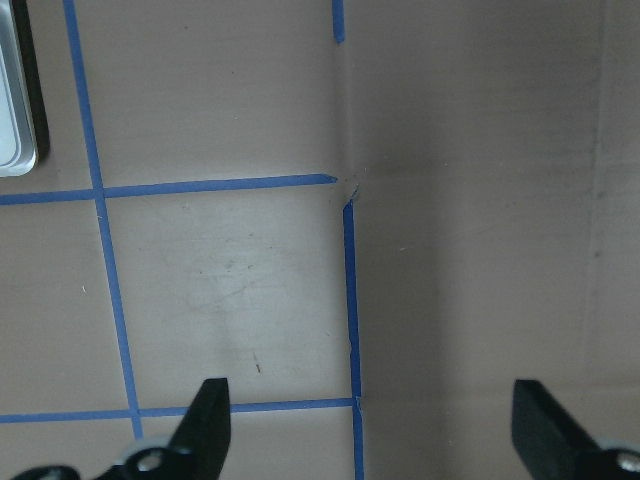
Input: camera to the spot at pixel (566, 250) distance pls
[a] 457 millimetres
[b] 915 millimetres
Output: [a]
Input: From the camera's point of view, is the spot at pixel (292, 258) more than 900 millimetres away?
[a] Yes
[b] No
Output: [b]
Input: What distance separates the spot at pixel (292, 258) from the spot at pixel (29, 438)?
[a] 344 millimetres
[b] 117 millimetres
[c] 201 millimetres
Output: [a]
Input: Report the depth value at the spot at pixel (29, 438).
[a] 2187 millimetres
[b] 1330 millimetres
[c] 492 millimetres
[d] 808 millimetres
Output: [c]
Input: What is the depth value of the spot at pixel (202, 237)?
[a] 233 millimetres
[b] 450 millimetres
Output: [b]
